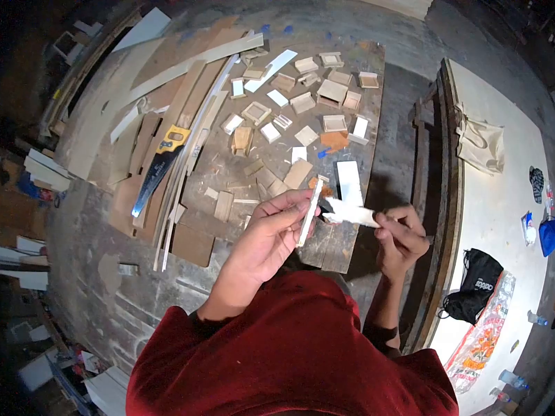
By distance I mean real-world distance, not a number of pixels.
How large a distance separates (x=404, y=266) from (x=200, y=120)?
841 mm

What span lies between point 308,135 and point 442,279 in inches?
32.09

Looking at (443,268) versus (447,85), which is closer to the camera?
(443,268)

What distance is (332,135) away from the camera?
0.75 meters

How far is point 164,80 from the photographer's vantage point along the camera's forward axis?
2.575 feet

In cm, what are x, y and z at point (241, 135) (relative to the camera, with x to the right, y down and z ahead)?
(-13.5, -26.3, 74.4)

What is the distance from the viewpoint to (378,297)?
0.34 m

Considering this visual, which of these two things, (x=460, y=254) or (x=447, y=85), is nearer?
(x=460, y=254)

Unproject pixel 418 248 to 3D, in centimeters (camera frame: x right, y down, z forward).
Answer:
(18.3, 5.5, 23.4)

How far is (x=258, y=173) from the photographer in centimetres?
75.6

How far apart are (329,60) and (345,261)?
34.10 inches

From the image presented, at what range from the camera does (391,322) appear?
0.32 m

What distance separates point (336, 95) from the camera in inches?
28.01

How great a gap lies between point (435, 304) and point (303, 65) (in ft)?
3.92

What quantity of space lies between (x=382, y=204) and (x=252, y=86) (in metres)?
1.11

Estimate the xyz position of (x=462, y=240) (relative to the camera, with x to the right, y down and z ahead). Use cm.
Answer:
(76.2, 14.0, 63.8)

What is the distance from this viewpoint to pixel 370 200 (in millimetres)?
1364

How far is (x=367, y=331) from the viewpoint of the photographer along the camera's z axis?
36.8 centimetres

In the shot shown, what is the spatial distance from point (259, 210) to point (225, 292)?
123 mm

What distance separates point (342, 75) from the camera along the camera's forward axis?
77.1 cm
